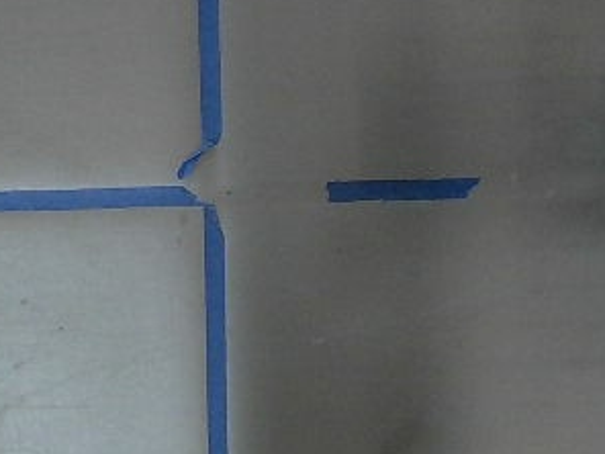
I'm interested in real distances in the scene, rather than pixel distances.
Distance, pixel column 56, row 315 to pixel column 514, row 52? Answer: about 25.7 cm
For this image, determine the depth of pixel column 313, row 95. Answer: about 46.6 cm
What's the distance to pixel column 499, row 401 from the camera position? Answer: about 48.4 cm
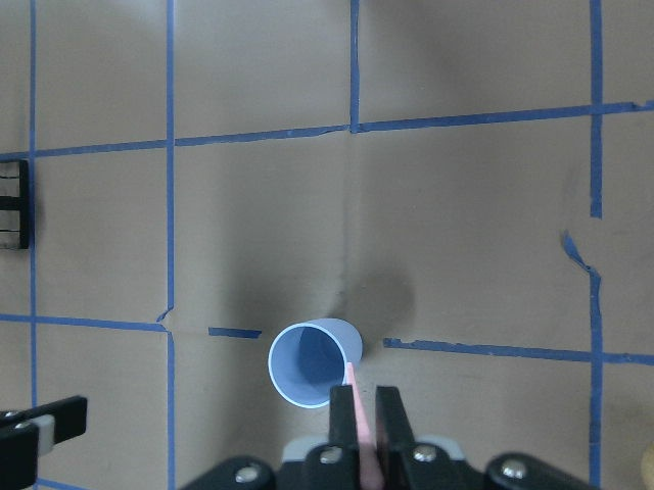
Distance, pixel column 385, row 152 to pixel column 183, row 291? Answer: about 30.8 cm
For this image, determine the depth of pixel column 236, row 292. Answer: about 57.7 cm
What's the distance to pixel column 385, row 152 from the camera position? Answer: about 51.7 cm
